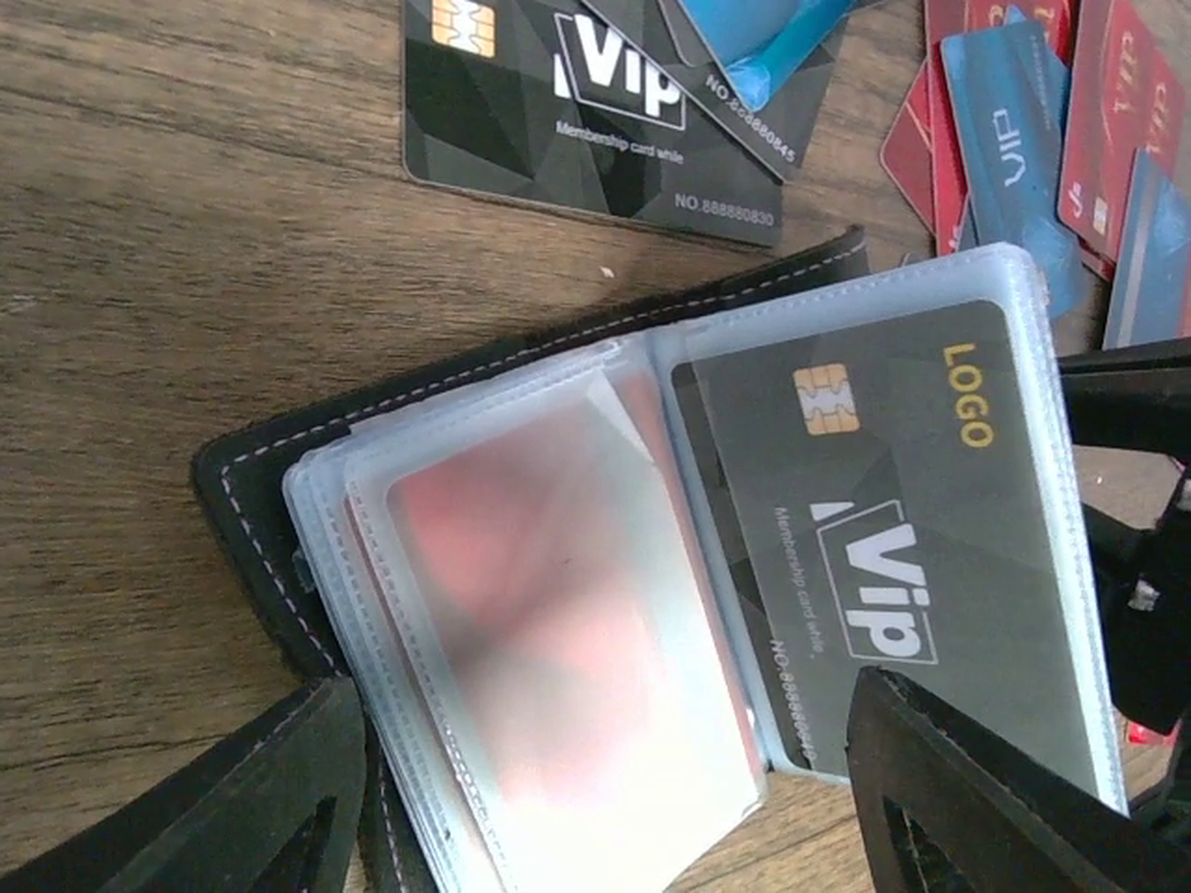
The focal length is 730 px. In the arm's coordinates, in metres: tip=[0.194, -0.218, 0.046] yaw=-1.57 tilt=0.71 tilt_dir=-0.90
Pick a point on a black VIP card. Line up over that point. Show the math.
Black VIP card: at (531, 101)
Spot straight below the gripper: (544, 683)
Offset right in the picture ~ 0.009 m
Offset up in the picture ~ 0.096 m
Picture right, in the arm's axes = (cos(yaw), sin(yaw)) = (cos(-1.57), sin(-1.57)) = (0.001, -1.000)
Picture up, in the arm's axes = (-sin(yaw), cos(yaw)) = (1.000, 0.001)
Move = offset right * picture right + offset up * picture up = 0.009 * (0.001, -1.000) + 0.096 * (1.000, 0.001) = (0.096, -0.009) m
Target = tip + move = (0.194, -0.218) + (0.096, -0.009) = (0.290, -0.227) m
Distance to move = sqrt(0.096**2 + (-0.009)**2) = 0.096 m
Lined up already (within 0.02 m)? 0.096 >= 0.02, so no
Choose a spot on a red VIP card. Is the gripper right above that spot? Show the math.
Red VIP card: at (1126, 92)
Spot straight below the gripper: (544, 683)
Offset right in the picture ~ 0.234 m
Offset up in the picture ~ 0.154 m
Picture right, in the arm's axes = (cos(yaw), sin(yaw)) = (cos(-1.57), sin(-1.57)) = (0.001, -1.000)
Picture up, in the arm's axes = (-sin(yaw), cos(yaw)) = (1.000, 0.001)
Move = offset right * picture right + offset up * picture up = 0.234 * (0.001, -1.000) + 0.154 * (1.000, 0.001) = (0.154, -0.234) m
Target = tip + move = (0.194, -0.218) + (0.154, -0.234) = (0.348, -0.452) m
Distance to move = sqrt(0.154**2 + (-0.234)**2) = 0.280 m
Lined up (within 0.02 m)? 0.280 >= 0.02, so no
